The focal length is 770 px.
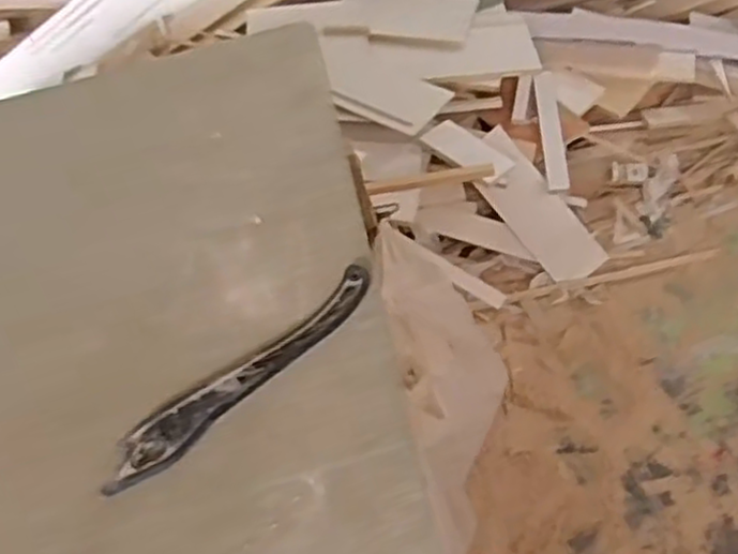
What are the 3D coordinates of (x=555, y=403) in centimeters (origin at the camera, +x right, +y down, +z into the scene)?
(42.2, 28.3, 165.2)

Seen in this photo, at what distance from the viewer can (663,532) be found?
4.532 ft

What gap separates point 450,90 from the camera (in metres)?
1.958

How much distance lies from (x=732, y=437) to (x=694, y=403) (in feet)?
0.370

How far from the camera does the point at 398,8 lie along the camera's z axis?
2184mm

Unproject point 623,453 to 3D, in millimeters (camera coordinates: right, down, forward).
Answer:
(543, 374, 1532)

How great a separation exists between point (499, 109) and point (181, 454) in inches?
55.43

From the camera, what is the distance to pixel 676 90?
6.849 feet

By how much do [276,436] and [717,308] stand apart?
4.186 ft

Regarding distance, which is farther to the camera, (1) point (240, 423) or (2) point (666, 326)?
(2) point (666, 326)

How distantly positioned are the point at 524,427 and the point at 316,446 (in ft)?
2.917

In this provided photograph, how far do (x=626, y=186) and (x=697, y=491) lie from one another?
0.885 m

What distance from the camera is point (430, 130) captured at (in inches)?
74.41

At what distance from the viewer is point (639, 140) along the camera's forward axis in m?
2.055

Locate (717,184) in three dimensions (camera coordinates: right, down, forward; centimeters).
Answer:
(96.4, -25.5, 201.2)

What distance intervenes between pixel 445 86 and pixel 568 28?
435 mm

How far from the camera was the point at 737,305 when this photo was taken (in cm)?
170.9

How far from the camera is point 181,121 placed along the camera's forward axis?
1.391 metres

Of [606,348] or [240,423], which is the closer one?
[240,423]

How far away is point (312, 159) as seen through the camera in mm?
1310
